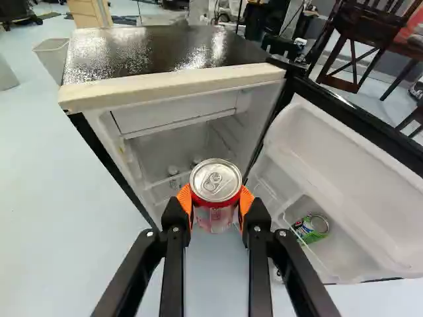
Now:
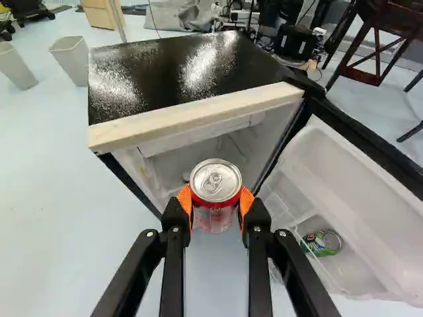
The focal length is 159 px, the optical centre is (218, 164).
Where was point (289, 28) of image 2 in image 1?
[273, 38]
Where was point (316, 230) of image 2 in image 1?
[303, 214]
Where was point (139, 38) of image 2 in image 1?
hidden
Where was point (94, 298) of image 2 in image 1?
[66, 307]
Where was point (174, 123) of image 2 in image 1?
[155, 86]
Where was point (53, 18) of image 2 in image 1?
[41, 23]
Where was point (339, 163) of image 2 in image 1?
[323, 139]
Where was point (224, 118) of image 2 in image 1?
[208, 88]
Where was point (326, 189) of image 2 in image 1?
[312, 169]
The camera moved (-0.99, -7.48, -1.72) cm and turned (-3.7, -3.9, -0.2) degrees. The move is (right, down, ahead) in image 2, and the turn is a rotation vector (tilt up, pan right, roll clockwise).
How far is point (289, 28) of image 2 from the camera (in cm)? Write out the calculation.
Same point in image 1: (273, 38)
Lens distortion: small
Without the rotation = (273, 38) rotated by (3.7, 3.9, 0.2) degrees = (290, 17)
Parallax in y = 17 − 28 = -11 px
Pixels from centre = 17 − 164 = -147 px
Depth = (focal length × move down − pixels from centre × move ahead) / parallax = (159 × (-7.48) − (-147) × (-1.72)) / (-11) = (-1189.32 − 252.84) / (-11) = -1442.16 / (-11) = 131.1 cm
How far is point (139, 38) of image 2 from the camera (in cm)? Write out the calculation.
Same point in image 1: hidden, so can't triangulate
Estimated depth ≈ 250.1 cm
